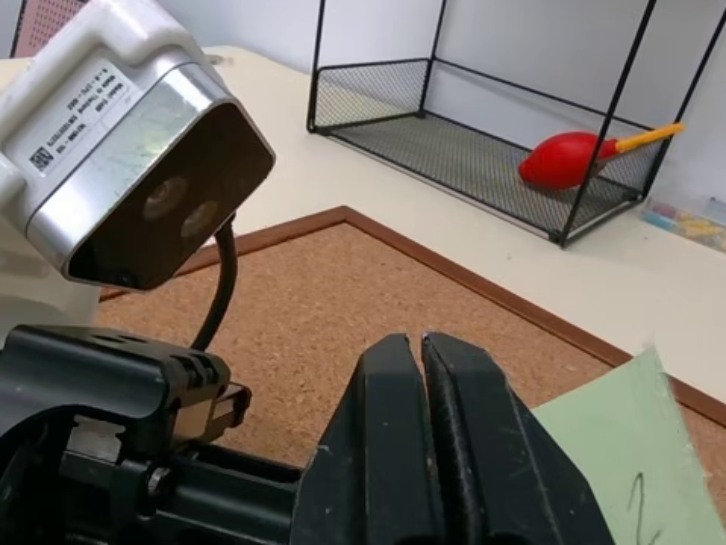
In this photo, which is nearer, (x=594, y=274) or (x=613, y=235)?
(x=594, y=274)

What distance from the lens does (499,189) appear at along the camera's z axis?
1.794ft

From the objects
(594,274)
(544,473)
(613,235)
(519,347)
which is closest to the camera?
(544,473)

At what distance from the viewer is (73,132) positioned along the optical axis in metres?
0.094

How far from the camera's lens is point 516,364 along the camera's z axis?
0.309 m

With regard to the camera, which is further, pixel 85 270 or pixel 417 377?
pixel 85 270

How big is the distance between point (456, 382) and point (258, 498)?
0.043 m

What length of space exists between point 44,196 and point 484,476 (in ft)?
0.255

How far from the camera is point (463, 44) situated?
674 millimetres

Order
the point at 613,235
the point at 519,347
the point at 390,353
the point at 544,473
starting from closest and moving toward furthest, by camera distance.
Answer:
the point at 544,473 → the point at 390,353 → the point at 519,347 → the point at 613,235

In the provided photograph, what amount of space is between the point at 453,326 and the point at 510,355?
0.035m

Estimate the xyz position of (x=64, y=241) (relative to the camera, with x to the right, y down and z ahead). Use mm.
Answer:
(-47, -5, 93)

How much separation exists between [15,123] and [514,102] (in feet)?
2.050

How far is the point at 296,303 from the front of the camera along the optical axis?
32.5cm

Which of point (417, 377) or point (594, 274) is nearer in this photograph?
point (417, 377)

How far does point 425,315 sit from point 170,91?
0.256 m

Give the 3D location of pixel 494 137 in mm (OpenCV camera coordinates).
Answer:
(150, -153, 684)

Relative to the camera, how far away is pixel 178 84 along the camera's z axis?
9.5cm

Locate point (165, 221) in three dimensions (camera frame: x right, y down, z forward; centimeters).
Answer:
(-3.6, -0.9, 10.9)

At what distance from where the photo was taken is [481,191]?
0.533 metres

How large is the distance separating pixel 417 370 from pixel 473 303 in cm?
28.3

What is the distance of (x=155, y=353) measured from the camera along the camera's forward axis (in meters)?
0.100

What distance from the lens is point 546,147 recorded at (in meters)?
0.539
